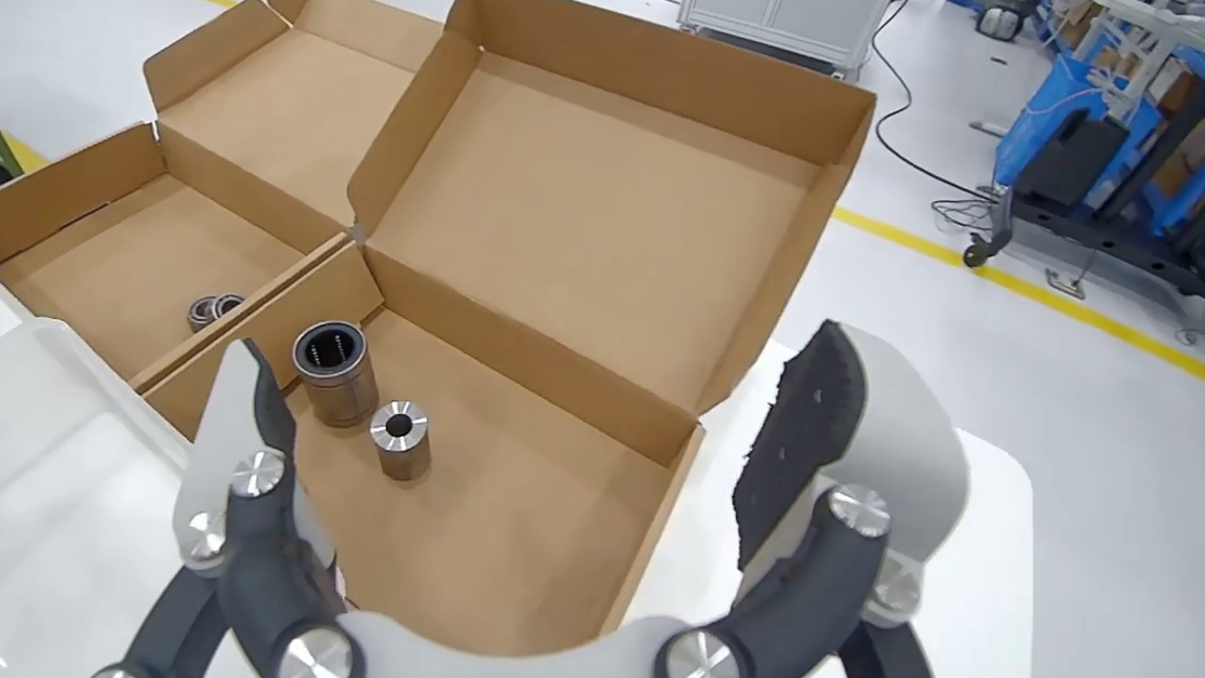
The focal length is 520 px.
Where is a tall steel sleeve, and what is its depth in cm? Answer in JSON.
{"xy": [333, 370], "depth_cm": 35.2}
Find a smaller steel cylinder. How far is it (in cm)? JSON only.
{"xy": [399, 436], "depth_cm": 36.9}
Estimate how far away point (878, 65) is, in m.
2.586
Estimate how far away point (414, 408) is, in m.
0.362
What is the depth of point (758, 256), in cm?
35.8
